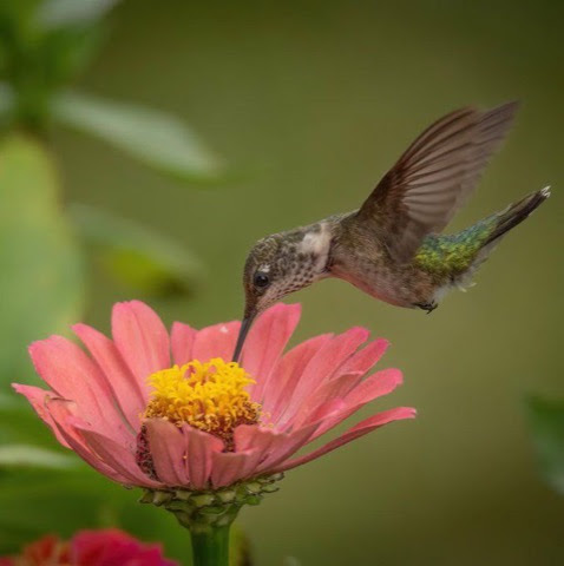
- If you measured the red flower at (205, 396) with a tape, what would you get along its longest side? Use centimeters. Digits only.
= 8.1
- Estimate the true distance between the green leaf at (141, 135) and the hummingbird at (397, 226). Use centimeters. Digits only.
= 20.2
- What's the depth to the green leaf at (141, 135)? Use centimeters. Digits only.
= 59.7
